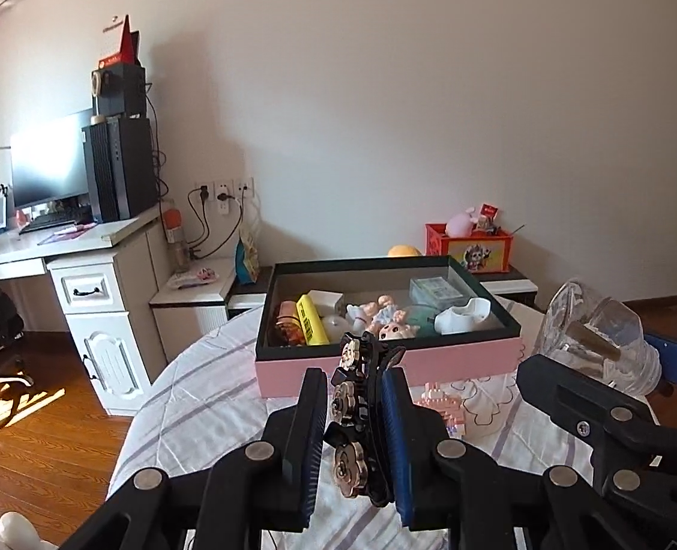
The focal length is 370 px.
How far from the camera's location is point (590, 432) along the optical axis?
0.273 ft

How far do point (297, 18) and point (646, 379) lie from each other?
161.0 centimetres

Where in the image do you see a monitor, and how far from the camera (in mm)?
(47, 165), 1204 mm

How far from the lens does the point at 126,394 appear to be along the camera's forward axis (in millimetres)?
1190

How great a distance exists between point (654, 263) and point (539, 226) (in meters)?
1.070

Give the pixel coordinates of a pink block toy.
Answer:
(440,402)

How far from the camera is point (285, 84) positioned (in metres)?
1.347

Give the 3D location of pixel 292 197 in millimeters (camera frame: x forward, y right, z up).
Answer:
(1511, -192, 321)

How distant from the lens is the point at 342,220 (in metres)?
1.560

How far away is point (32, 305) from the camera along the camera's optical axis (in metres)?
1.632

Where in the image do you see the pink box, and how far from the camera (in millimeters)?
(469,361), 365 millimeters

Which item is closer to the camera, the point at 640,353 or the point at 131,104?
the point at 640,353

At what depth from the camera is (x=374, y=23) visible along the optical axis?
4.176 feet

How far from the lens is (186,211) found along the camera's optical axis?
4.844ft

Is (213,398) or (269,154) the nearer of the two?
(213,398)

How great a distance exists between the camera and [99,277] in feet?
3.299

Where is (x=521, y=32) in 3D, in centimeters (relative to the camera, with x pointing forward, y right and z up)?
(128.7, 83.7, 113.8)

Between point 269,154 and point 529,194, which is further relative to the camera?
point 529,194

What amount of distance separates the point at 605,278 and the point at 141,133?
8.039 ft

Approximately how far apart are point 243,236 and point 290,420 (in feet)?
4.476
